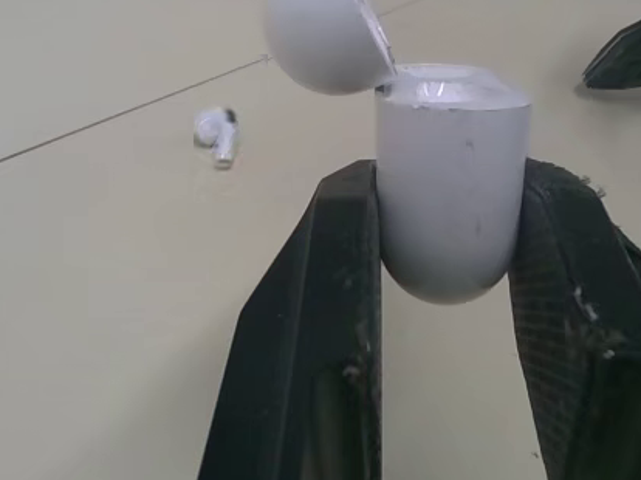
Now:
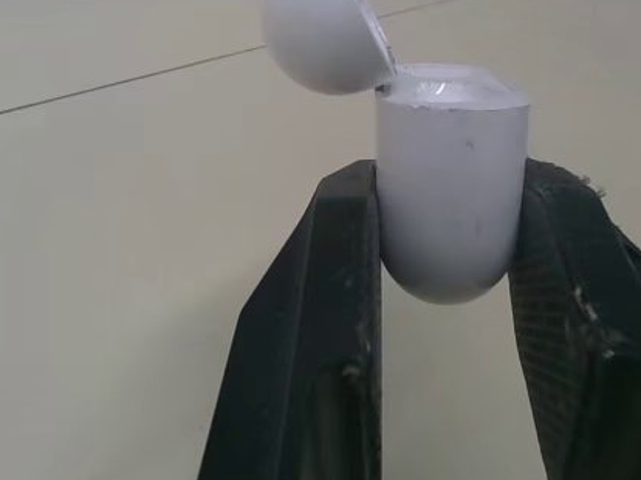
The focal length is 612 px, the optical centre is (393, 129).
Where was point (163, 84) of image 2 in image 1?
[70, 146]
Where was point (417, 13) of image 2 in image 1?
hidden
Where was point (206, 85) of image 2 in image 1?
[120, 142]
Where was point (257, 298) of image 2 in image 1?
on the gripper
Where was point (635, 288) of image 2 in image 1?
on the gripper
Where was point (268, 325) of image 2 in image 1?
on the gripper
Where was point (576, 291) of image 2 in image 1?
on the gripper
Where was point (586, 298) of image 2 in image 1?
on the gripper
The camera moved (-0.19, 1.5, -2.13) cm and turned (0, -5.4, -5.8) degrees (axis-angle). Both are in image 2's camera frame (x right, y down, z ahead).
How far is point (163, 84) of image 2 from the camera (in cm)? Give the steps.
Match in image 1: (70, 146)
Lens distortion: small
Corrected for the turn = (70, 146) rotated by (0, 5.4, 5.8) degrees = (140, 117)
Shift in y = 117 - 84 = 33 px
Pixels from centre = 117 - 129 = -12 px
Depth = (focal length × move down - pixels from centre × move ahead) / shift = (612 × 1.5 - (-12) × (-2.13)) / 33 = (918 - 25.56) / 33 = 892.44 / 33 = 27.0 cm
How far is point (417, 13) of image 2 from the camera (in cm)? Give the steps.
Match in image 1: hidden, so can't triangulate
Depth by eye ≈ 39.6 cm
